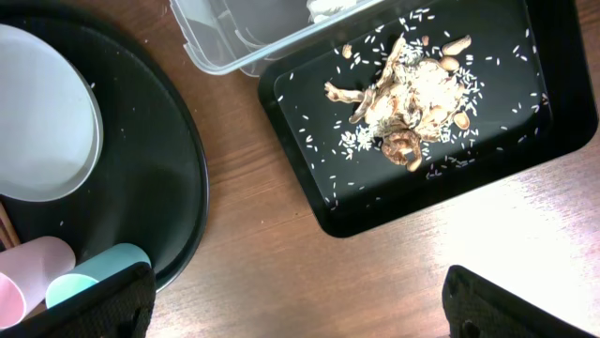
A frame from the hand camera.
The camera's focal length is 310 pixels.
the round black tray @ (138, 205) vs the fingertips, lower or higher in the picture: Higher.
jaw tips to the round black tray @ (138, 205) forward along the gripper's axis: 24 cm.
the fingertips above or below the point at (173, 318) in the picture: Above.
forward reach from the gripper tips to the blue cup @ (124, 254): 21 cm.
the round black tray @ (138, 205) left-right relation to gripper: Left.
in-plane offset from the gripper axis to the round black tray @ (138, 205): 19 cm to the left / 12 cm down.
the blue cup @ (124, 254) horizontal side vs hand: Left.
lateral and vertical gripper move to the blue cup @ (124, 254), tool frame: 20 cm to the left / 17 cm down.
